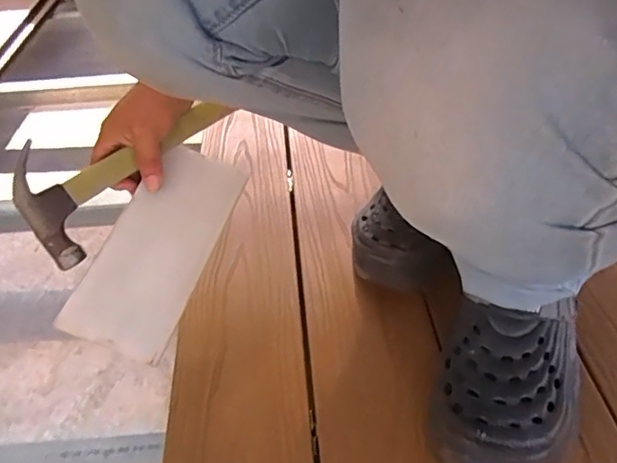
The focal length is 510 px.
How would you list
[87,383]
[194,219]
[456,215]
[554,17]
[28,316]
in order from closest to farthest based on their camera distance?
1. [554,17]
2. [456,215]
3. [194,219]
4. [87,383]
5. [28,316]

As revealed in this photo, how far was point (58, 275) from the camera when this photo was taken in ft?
2.655

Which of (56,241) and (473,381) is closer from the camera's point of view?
(473,381)

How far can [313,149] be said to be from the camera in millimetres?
820

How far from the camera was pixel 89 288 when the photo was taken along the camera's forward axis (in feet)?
1.625

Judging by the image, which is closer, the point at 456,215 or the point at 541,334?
the point at 456,215

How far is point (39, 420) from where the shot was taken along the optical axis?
0.649 meters

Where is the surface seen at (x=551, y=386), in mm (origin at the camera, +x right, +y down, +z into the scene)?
(215, 136, 454)

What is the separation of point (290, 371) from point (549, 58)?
44.9 cm

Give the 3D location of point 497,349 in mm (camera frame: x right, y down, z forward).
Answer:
(171, 107, 467)

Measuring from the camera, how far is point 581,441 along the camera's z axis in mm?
467

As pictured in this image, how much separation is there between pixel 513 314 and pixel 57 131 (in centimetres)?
112.8

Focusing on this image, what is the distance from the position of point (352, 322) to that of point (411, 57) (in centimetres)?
45.3

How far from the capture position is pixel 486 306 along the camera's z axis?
479mm

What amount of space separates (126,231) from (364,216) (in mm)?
277

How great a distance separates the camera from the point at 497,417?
1.410ft

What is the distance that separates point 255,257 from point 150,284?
177 millimetres

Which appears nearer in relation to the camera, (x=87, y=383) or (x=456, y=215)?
(x=456, y=215)

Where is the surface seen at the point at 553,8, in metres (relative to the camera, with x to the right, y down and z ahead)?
(0.063, -0.058, 0.133)

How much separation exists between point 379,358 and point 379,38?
0.440m

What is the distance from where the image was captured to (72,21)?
150.4 centimetres

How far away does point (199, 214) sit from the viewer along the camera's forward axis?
1.801ft

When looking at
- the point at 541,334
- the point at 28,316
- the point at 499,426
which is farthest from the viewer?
the point at 28,316
